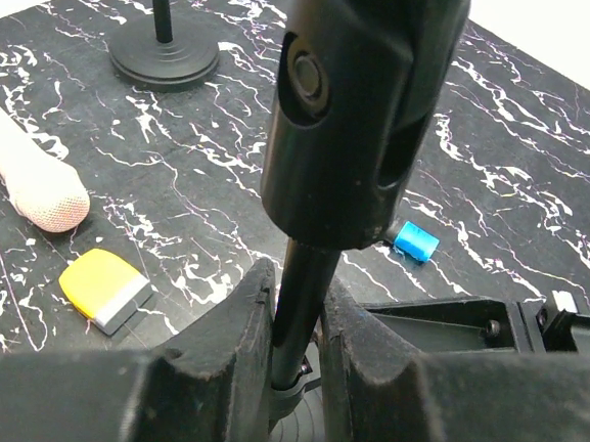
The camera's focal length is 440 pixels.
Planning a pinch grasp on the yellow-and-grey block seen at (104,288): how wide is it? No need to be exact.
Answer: ~54 millimeters
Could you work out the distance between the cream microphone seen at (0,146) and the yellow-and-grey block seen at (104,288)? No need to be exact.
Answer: ~143 millimeters
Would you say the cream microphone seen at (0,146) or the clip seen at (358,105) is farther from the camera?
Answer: the cream microphone
